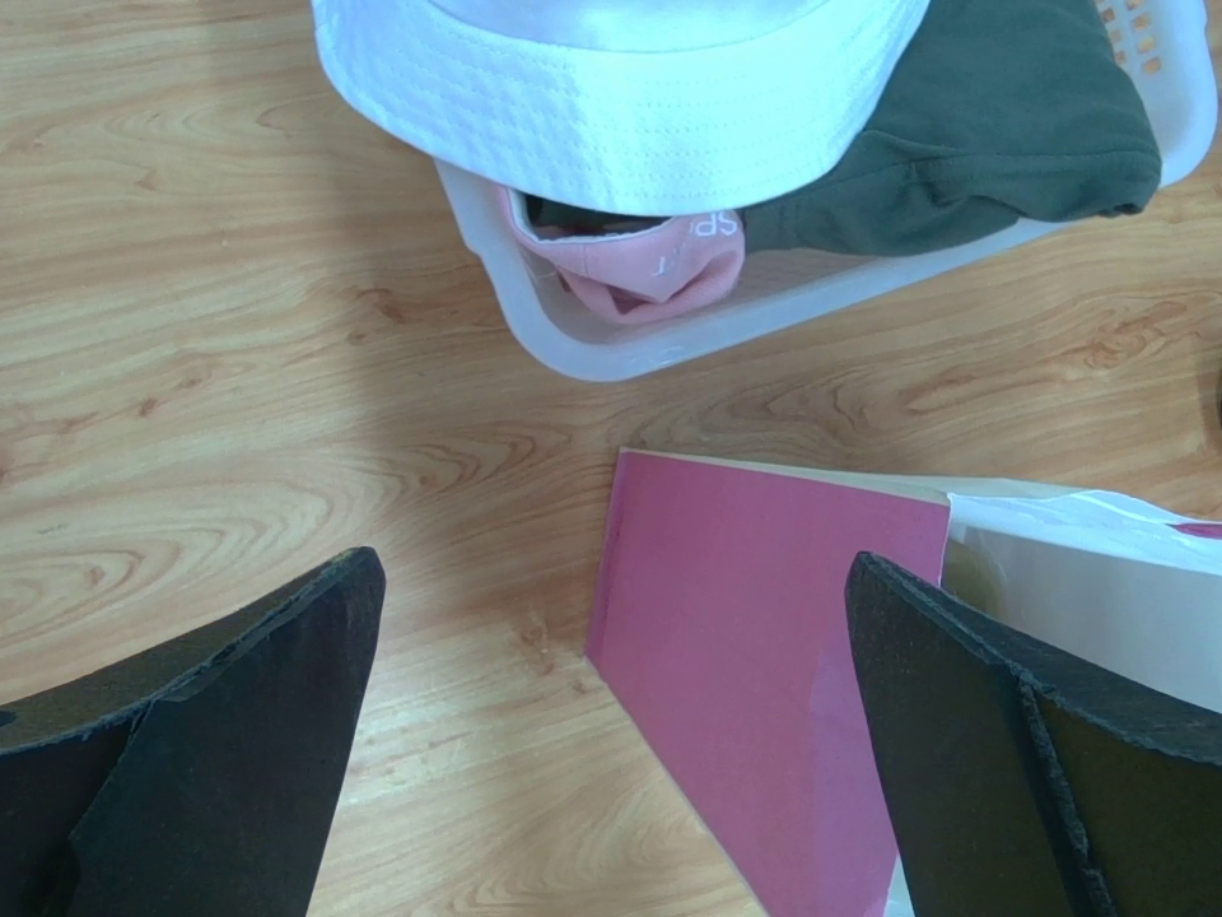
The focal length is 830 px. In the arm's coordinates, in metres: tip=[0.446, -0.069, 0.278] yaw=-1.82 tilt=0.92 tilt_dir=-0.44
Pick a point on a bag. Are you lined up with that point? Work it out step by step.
Bag: at (749, 670)
Going straight down, the gripper lands at: (489, 516)
Error right in the picture ≈ 0.059 m
Error up in the picture ≈ -0.037 m
Picture right, in the arm's axes = (cos(yaw), sin(yaw)) = (cos(-1.82), sin(-1.82)) = (-0.247, -0.969)
Picture up, in the arm's axes = (-sin(yaw), cos(yaw)) = (0.969, -0.247)
Move = error right · picture right + error up · picture up = 0.059 · (-0.247, -0.969) + (-0.037) · (0.969, -0.247) = (-0.050, -0.048) m
New position = tip + move = (0.446, -0.069) + (-0.050, -0.048) = (0.396, -0.117) m
Distance to move = √((-0.050)² + (-0.048)²) = 0.069 m
Lined up (within 0.02 m)? 0.069 ≥ 0.02, so no
